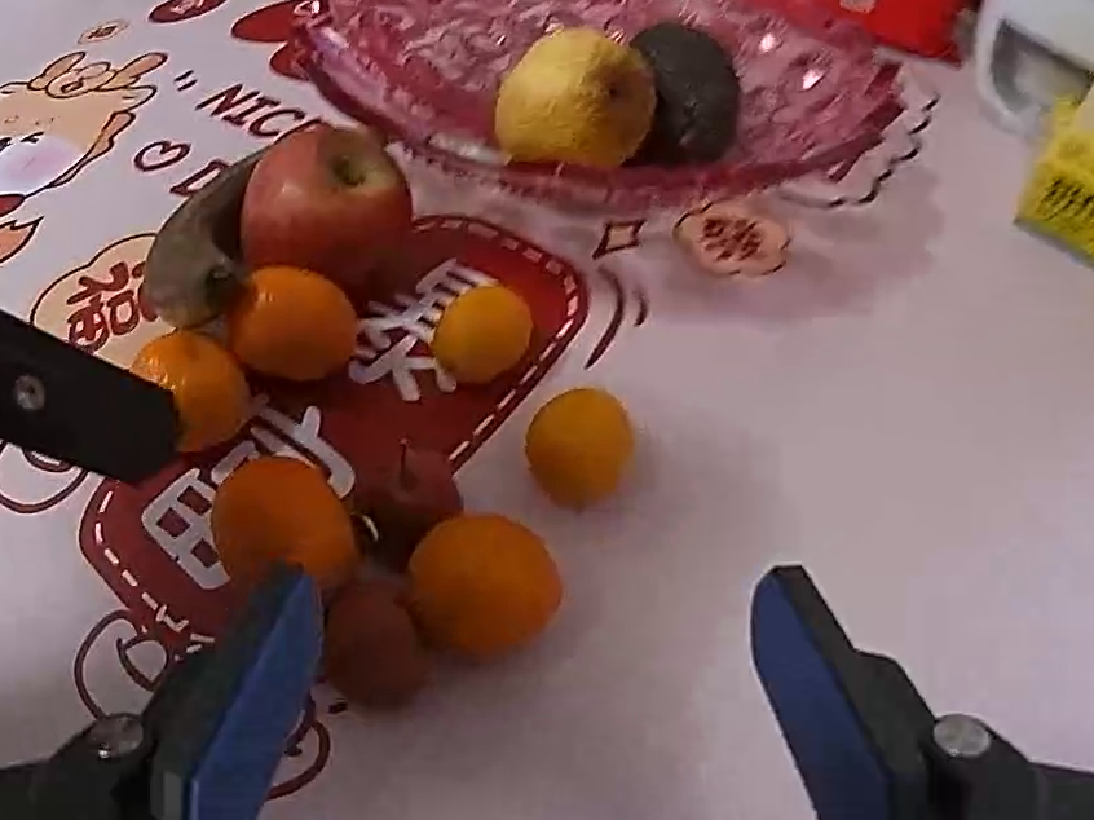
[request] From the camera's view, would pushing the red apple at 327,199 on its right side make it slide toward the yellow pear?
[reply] no
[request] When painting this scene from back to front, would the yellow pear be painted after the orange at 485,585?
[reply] no
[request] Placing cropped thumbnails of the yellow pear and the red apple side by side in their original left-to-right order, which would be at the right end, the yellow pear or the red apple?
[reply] the yellow pear
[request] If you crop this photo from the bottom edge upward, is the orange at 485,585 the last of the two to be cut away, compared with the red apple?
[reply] no
